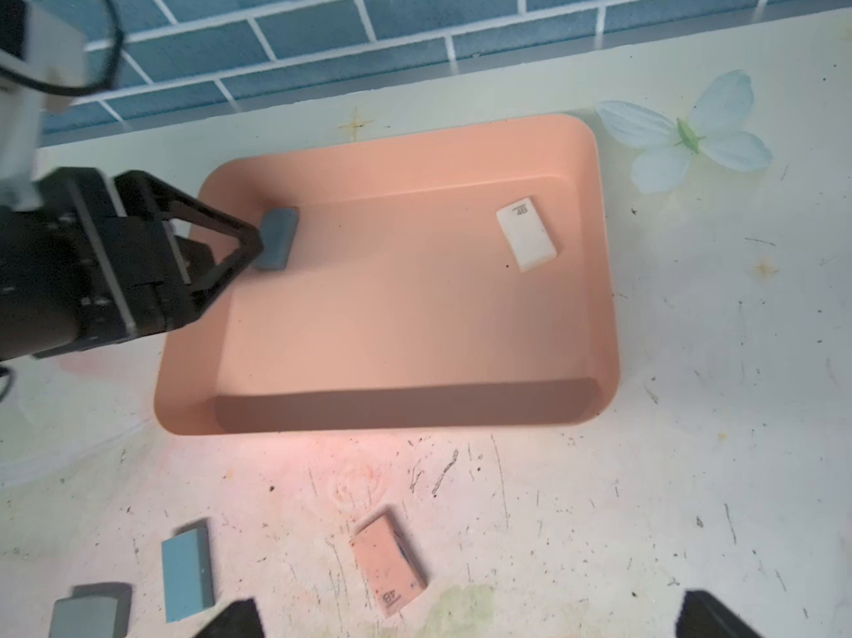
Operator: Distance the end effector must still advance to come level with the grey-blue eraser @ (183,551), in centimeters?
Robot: approx. 12.7 cm
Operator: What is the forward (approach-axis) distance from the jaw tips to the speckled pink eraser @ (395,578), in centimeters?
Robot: approx. 10.3 cm
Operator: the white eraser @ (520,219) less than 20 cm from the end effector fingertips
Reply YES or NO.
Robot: NO
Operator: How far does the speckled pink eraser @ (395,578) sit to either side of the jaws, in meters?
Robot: left: 0.036 m
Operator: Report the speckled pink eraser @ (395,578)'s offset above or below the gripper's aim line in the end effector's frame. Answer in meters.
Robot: down: 0.119 m
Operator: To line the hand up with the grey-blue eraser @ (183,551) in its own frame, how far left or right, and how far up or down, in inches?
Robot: left: 6.7 in; down: 5.0 in
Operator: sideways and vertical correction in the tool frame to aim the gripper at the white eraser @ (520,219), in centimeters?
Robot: right: 4.1 cm; up: 3.6 cm
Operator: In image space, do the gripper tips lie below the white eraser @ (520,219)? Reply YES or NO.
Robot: YES
